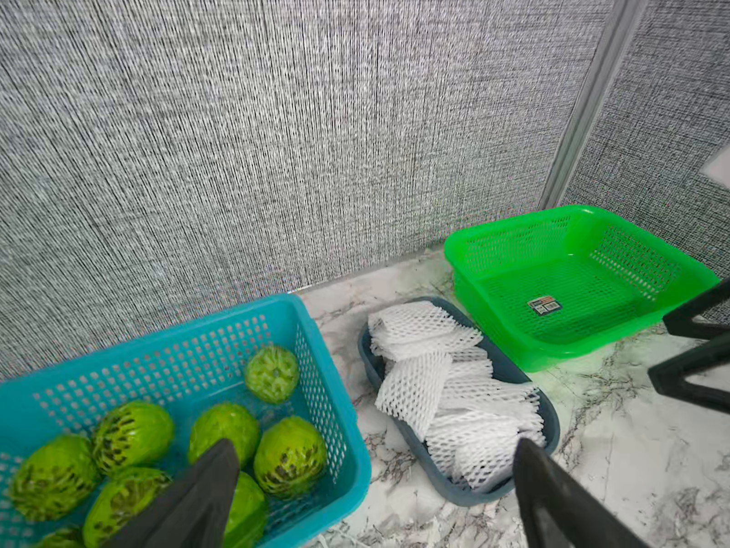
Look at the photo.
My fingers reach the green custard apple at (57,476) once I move 29.8 centimetres left, 20.3 centimetres down and 12.0 centimetres forward.
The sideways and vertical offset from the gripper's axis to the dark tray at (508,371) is 18.1 centimetres right and 18.9 centimetres down.
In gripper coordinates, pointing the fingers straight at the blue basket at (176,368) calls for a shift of 24.2 centimetres left and 18.1 centimetres down.
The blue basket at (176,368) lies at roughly 38.7 centimetres from the camera.
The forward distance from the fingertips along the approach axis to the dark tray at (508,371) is 23.9 centimetres.
